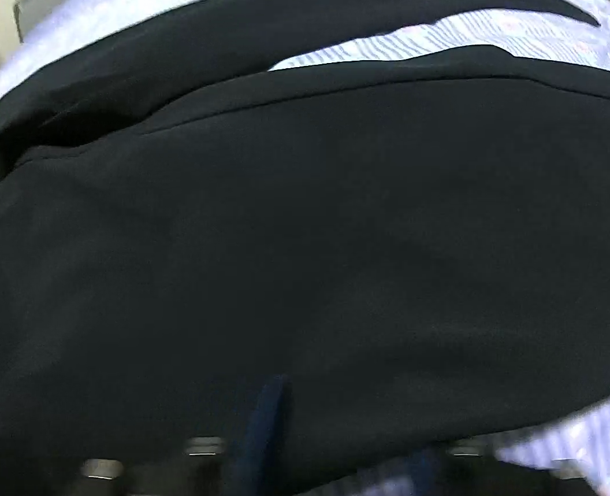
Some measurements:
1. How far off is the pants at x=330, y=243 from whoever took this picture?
Approximately 13.8 cm
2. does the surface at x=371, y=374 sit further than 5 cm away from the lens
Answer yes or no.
Yes
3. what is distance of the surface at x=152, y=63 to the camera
Approximately 23.5 cm
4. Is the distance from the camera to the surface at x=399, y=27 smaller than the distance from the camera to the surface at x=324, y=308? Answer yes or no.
No
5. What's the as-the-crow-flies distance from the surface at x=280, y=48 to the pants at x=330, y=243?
Approximately 16.8 cm
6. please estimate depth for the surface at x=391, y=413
Approximately 10.2 cm
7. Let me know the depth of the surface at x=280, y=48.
Approximately 22.6 cm
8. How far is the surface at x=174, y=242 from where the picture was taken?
Approximately 15.4 cm
